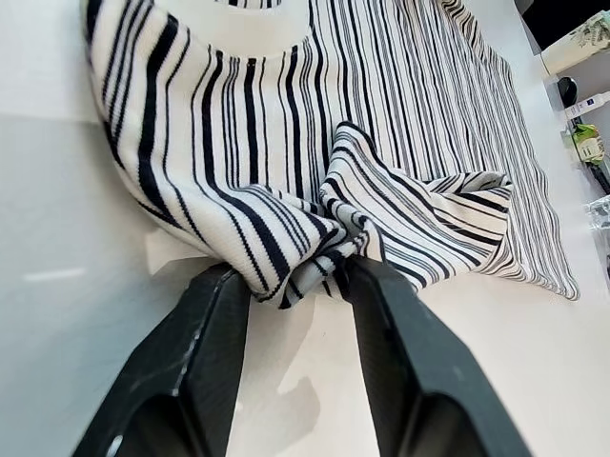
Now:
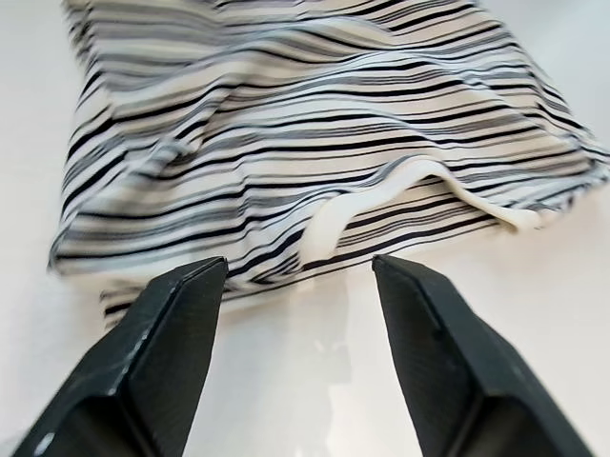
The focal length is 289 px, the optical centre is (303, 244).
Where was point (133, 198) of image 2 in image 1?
moved
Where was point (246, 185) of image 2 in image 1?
moved
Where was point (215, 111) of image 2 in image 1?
moved
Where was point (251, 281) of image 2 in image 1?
moved
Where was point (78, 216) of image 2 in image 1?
moved
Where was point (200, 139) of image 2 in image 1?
moved
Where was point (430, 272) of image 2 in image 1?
on the gripper
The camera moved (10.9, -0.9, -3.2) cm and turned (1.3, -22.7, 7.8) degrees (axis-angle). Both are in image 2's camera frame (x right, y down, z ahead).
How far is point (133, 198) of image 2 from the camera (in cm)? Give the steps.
Same point in image 1: it moved, so can't triangulate
Depth ≈ 13.9 cm
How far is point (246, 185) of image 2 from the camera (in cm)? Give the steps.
Same point in image 1: it moved, so can't triangulate
Depth ≈ 14.8 cm
